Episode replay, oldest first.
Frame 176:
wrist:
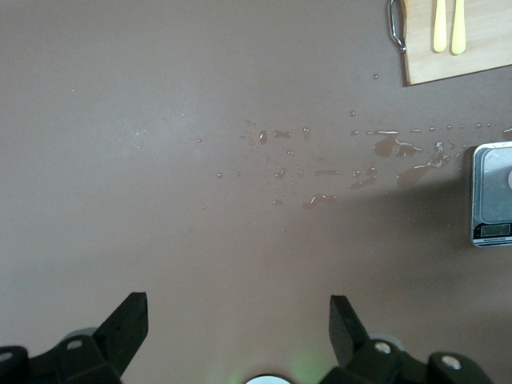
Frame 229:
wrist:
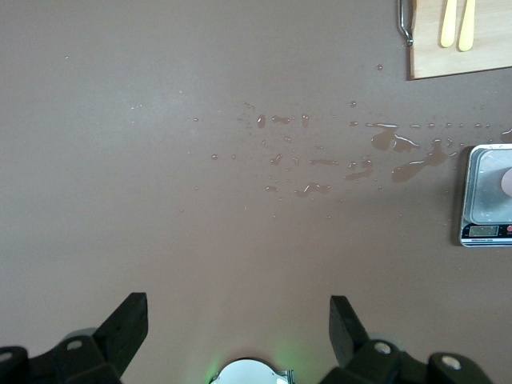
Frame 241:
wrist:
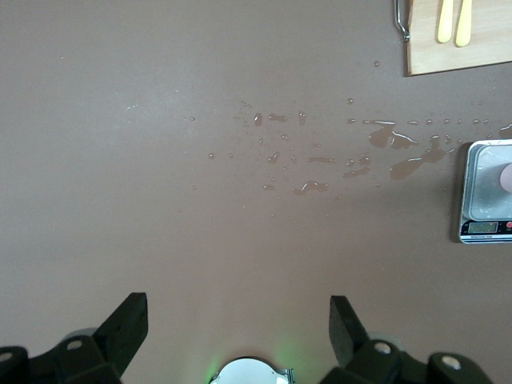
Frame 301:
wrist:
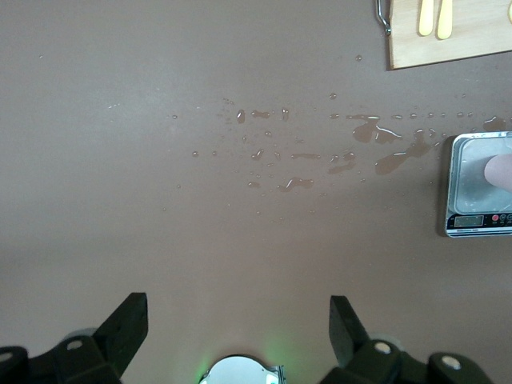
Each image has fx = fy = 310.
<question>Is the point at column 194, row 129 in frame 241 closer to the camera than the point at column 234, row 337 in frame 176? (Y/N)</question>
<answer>Y</answer>
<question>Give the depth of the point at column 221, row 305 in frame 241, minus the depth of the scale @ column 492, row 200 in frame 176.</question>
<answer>12.0 cm</answer>
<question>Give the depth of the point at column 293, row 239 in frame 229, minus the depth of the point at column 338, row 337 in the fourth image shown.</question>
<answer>51.6 cm</answer>
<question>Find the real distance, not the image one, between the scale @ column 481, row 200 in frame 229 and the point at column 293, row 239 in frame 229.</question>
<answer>approx. 36.1 cm</answer>
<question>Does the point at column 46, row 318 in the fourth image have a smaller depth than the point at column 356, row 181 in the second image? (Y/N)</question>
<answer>N</answer>
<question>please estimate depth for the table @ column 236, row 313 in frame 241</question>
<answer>approx. 69.6 cm</answer>
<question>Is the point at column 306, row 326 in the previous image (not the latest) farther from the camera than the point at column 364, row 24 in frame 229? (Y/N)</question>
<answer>Y</answer>
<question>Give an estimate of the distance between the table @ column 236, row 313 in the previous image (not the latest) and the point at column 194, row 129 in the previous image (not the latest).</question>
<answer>approx. 41.0 cm</answer>
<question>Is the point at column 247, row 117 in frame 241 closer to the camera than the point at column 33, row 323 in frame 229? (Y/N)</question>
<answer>Y</answer>
